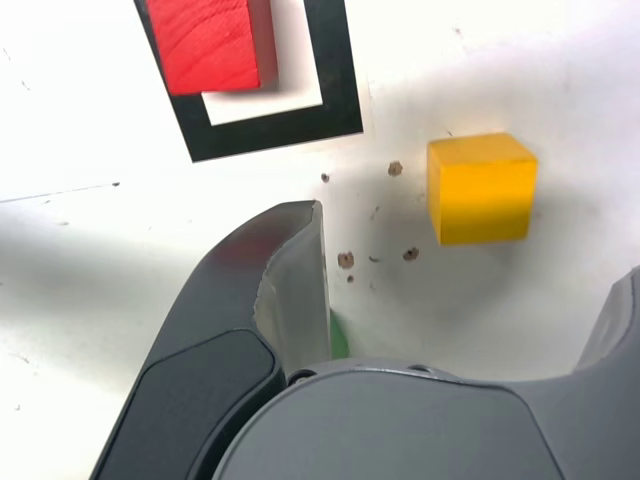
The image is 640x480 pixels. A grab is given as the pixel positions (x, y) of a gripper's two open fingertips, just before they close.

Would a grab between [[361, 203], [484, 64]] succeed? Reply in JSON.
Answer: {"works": false, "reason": "slips"}

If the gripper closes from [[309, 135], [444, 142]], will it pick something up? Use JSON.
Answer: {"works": false, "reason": "finger_hits_object"}

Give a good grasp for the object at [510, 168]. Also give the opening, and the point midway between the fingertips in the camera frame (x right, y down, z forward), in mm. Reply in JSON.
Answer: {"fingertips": [[413, 239], [538, 109]], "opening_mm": 86, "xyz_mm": [77, -30, 197]}

